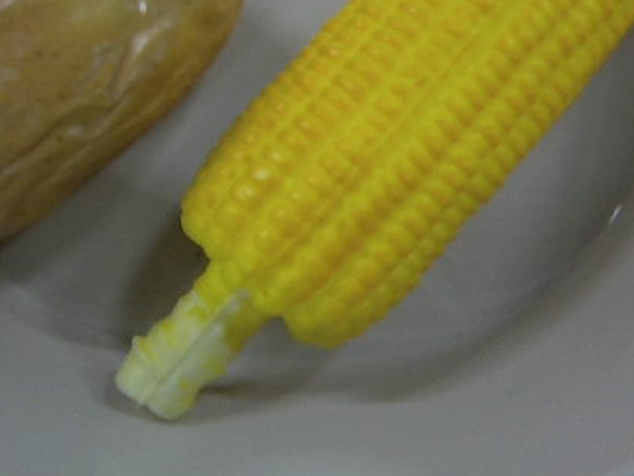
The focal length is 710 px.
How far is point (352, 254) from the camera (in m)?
0.13
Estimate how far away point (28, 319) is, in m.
0.16
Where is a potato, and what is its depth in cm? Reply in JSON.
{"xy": [41, 22], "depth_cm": 13.4}
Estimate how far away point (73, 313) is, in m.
0.17
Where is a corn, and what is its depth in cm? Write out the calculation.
Location: (354, 170)
Endpoints: (346, 6), (522, 158)
Size in pixels = √((522 - 346)² + (158 - 6)²) = 233 px
Physical size ≈ 4.6 cm
Distance from the camera = focal length · physical size / size in pixels = 710 · 4.6 / 233 = 14.0 cm
